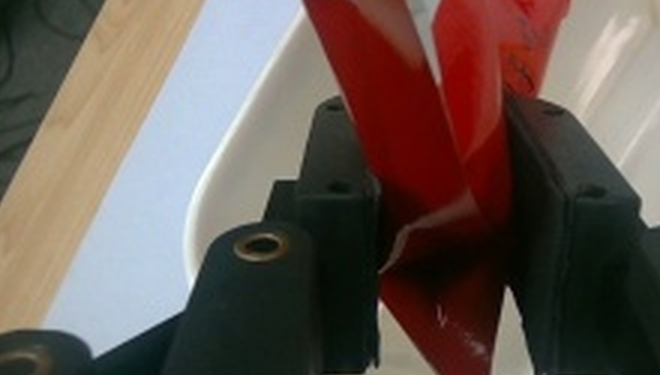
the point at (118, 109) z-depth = 0.345m.
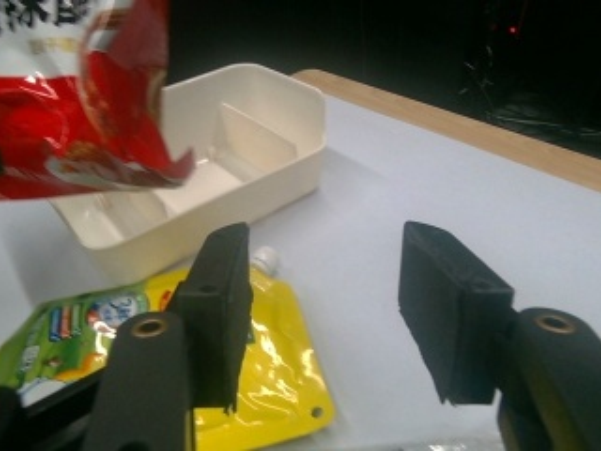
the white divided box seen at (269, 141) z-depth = 0.390m.
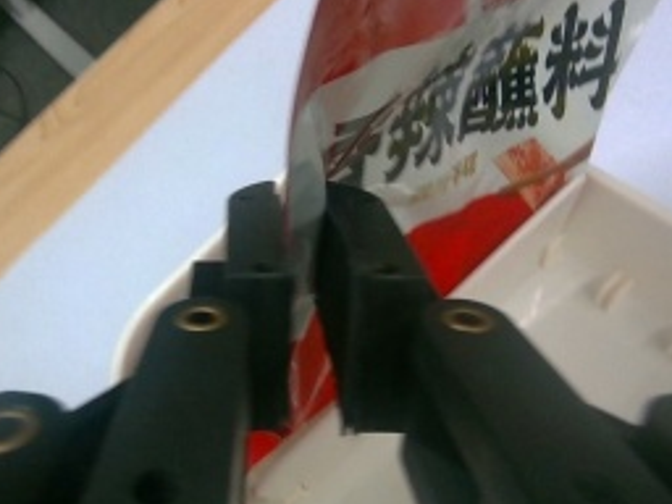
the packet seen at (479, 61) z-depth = 0.118m.
